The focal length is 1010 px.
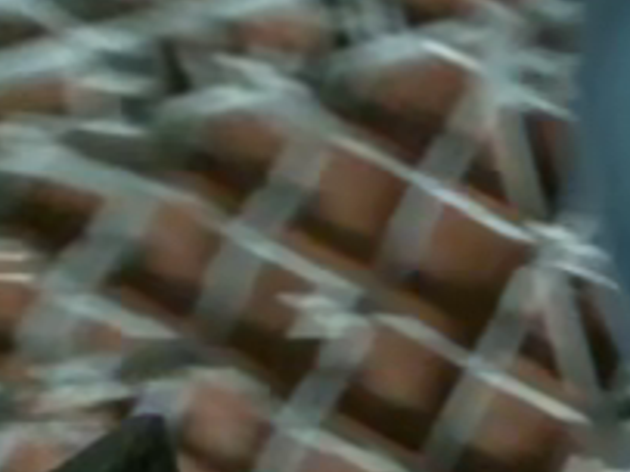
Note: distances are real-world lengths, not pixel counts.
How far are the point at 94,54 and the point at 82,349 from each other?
8.7 centimetres

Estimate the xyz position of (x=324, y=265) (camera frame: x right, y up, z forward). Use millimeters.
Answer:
(4, -8, 307)

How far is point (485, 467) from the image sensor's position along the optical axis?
0.963 ft

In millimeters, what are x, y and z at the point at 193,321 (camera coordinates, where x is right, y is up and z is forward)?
(-33, -24, 313)

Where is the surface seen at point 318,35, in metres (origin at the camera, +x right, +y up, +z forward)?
(0.002, 0.061, 0.306)

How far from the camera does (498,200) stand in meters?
0.298

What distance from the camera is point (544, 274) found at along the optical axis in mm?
292

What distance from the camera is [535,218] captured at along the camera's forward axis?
0.293 m

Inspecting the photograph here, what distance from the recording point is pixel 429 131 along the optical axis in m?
0.305

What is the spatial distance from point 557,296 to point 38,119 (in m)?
0.166

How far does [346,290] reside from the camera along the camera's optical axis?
0.304 m

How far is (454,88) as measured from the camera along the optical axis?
30.3 centimetres

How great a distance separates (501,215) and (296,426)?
8.4 centimetres

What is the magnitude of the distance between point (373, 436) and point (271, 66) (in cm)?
11.3

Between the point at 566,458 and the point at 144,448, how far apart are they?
21.8 centimetres

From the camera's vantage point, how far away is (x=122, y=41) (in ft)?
1.021

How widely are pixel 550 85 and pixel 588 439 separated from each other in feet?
0.337

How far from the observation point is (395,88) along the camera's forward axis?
1.006 feet
